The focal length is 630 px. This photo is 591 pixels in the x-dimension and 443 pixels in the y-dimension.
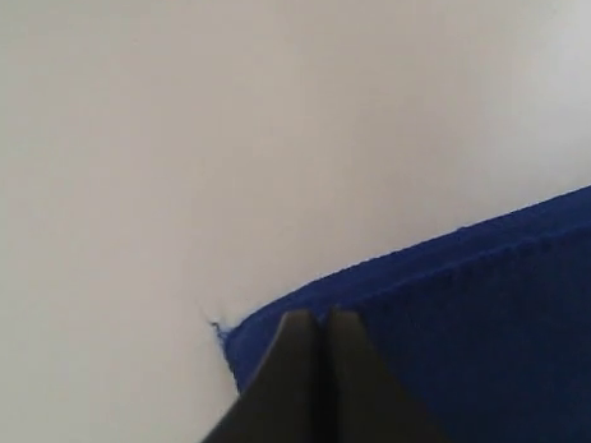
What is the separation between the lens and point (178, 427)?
244 mm

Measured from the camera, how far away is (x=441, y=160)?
0.30 metres

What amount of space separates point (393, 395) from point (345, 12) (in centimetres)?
29.6

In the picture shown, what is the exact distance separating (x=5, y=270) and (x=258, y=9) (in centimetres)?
18.6

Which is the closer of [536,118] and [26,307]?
[26,307]

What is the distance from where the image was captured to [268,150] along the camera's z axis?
0.31 m

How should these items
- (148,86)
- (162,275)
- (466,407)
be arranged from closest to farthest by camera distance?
(466,407) → (162,275) → (148,86)

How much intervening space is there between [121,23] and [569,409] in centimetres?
27.8

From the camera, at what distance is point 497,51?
33.5 cm

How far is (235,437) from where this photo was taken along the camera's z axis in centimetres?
7.7

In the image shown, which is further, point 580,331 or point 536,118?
point 536,118

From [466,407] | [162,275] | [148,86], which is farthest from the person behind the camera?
[148,86]

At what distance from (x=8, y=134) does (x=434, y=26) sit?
0.23 metres

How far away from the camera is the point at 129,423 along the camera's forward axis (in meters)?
0.24

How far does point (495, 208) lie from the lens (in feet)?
0.95

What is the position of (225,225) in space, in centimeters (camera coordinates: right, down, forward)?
(-3.2, 0.2, 28.8)

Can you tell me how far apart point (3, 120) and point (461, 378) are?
0.24 metres

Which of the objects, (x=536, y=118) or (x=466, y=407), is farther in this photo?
(x=536, y=118)

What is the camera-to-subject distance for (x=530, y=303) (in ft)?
0.84

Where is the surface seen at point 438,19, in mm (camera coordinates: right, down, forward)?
(80, -113, 346)

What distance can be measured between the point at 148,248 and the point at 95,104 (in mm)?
84

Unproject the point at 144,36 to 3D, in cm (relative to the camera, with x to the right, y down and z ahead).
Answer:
(-7.9, -9.8, 33.0)

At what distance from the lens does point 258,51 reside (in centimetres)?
33.1
